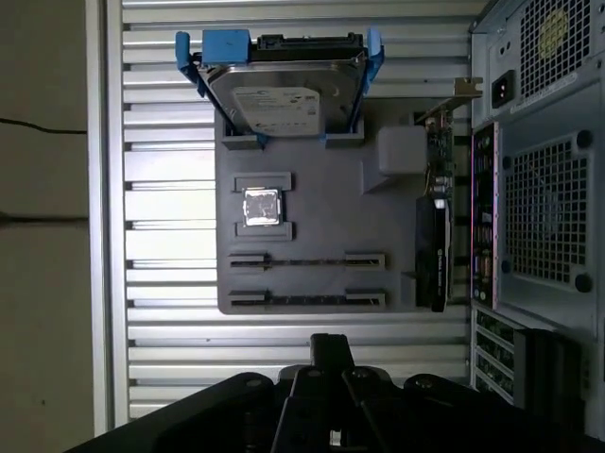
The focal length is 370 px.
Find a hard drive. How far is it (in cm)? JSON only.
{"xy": [276, 85], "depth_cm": 23.7}
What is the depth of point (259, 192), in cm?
34.9
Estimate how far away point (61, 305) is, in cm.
119.5
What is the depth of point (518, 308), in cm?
27.7
